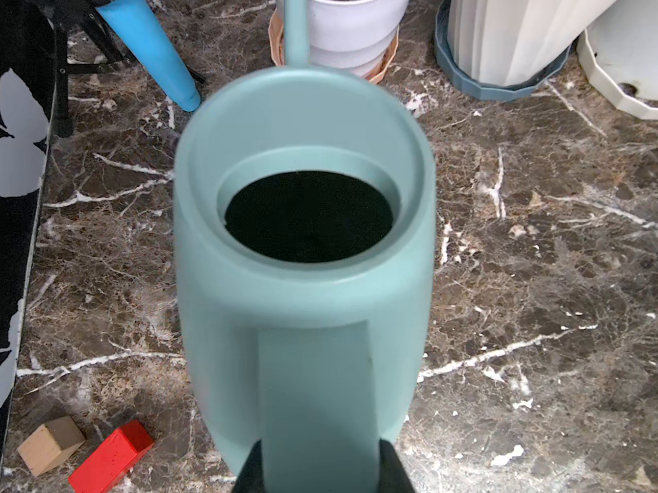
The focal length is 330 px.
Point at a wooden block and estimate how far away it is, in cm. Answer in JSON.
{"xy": [52, 443], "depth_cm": 27.9}
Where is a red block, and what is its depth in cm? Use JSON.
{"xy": [124, 447], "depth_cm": 27.6}
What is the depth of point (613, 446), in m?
0.282
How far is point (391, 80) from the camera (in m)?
0.349
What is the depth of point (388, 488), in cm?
7.0
